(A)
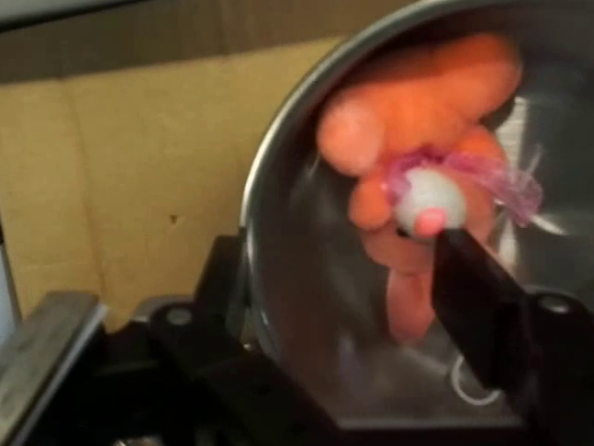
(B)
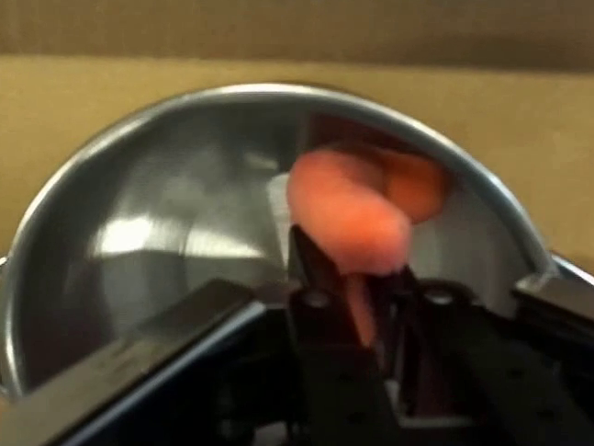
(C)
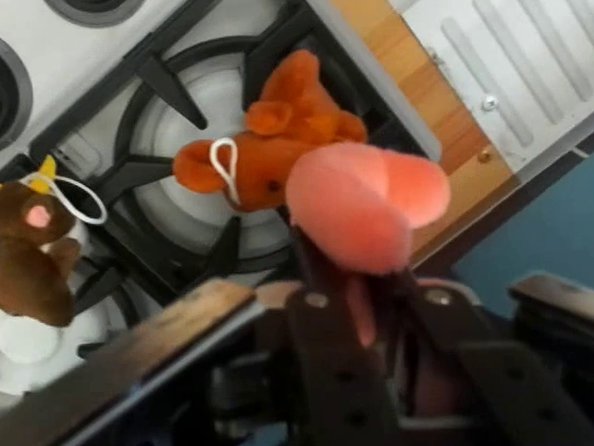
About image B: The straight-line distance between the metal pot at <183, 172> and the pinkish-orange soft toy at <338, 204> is 4.6cm.
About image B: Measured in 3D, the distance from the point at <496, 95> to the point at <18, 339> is 13.9cm.
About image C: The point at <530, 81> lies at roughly 34.4cm from the camera.
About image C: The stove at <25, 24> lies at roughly 27.0cm from the camera.
